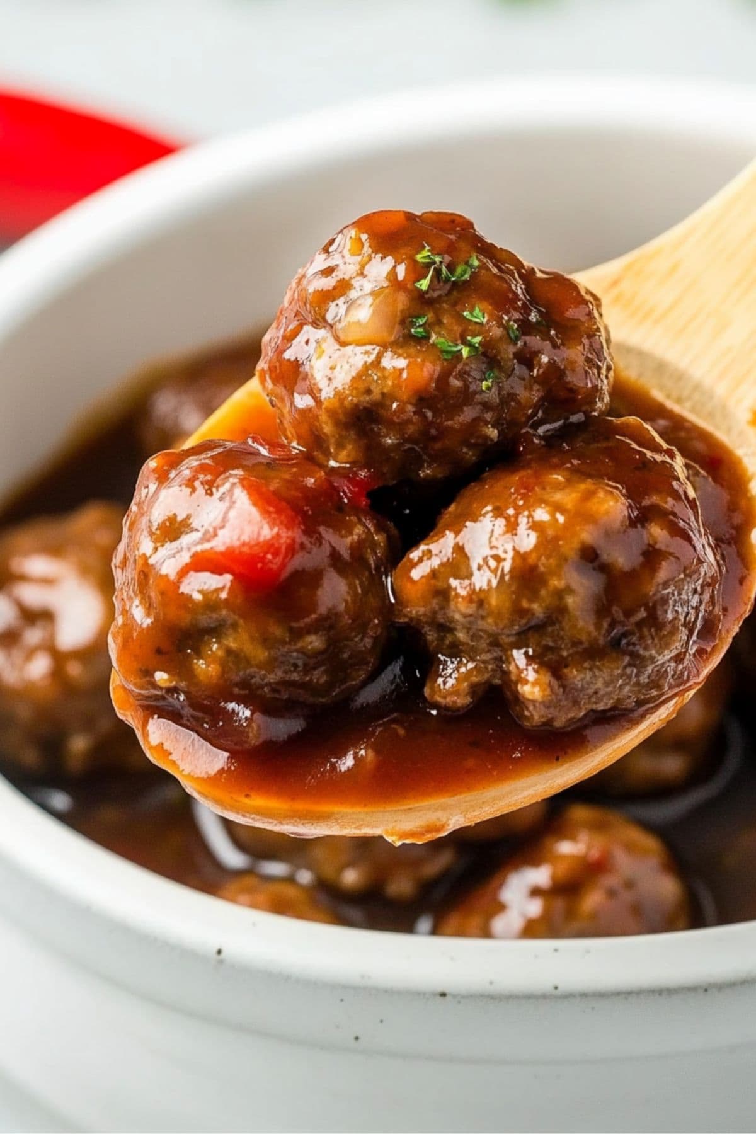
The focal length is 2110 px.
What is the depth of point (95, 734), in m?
0.283
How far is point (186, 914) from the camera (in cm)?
22.6
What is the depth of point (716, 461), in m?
0.243
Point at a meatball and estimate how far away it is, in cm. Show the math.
Location: (428, 349)
Opposite edges: (264, 353), (608, 343)
Span in the image = √((608 - 264)² + (353 - 343)²) = 344 px
True span ≈ 3.5 cm
Distance = focal length · true span / span in the image = 2110 · 3.5 / 344 = 21.5 cm
